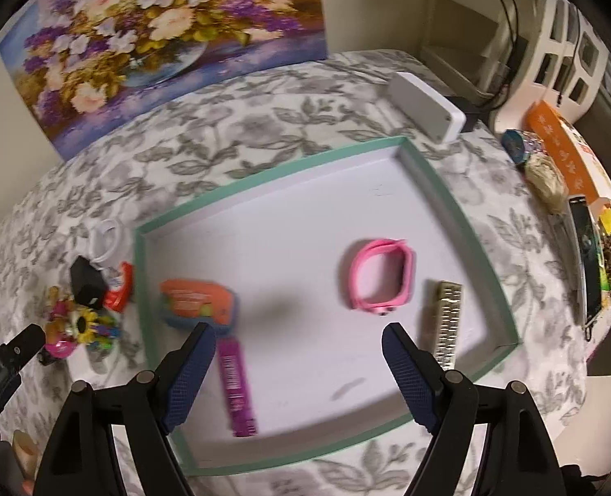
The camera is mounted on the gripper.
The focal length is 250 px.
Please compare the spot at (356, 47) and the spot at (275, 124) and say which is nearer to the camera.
The spot at (275, 124)
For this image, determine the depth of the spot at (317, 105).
About 29.5 cm
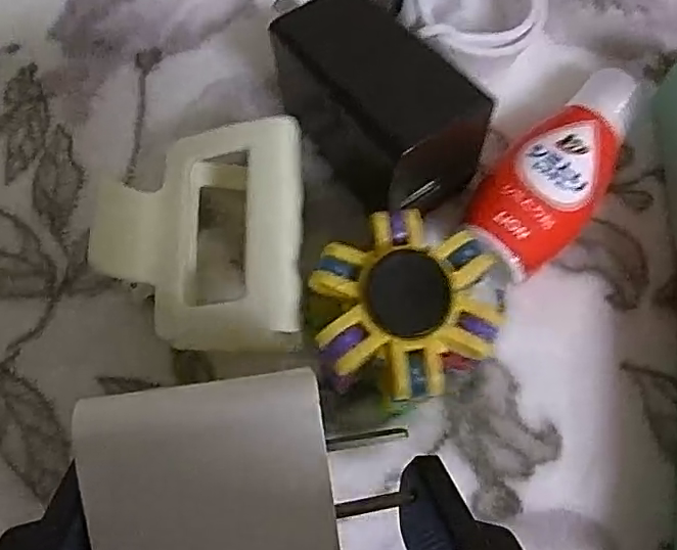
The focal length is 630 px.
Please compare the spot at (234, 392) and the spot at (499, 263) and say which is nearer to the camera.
The spot at (234, 392)
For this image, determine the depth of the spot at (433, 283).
About 11.9 cm
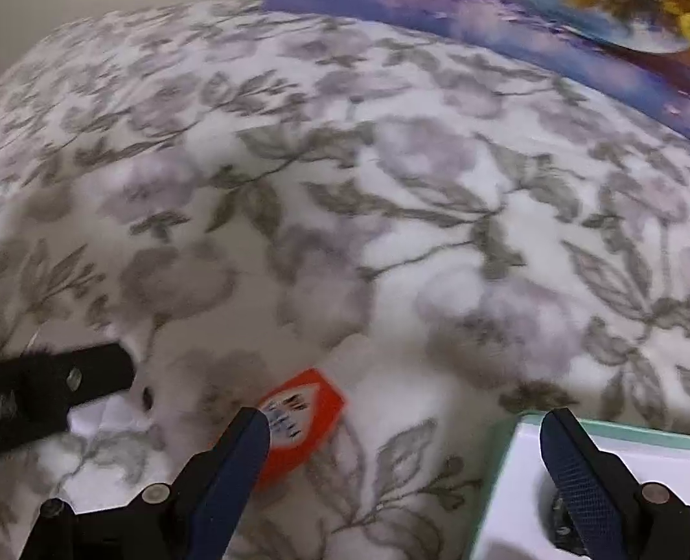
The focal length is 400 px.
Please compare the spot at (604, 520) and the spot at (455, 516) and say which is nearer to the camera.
The spot at (604, 520)
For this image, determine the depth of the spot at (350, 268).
About 18.5 cm
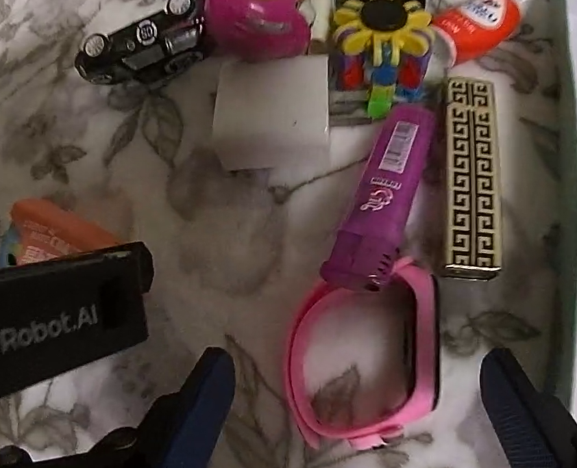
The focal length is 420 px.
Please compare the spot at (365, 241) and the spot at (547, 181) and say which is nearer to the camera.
The spot at (365, 241)
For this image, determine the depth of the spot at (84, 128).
About 19.1 cm
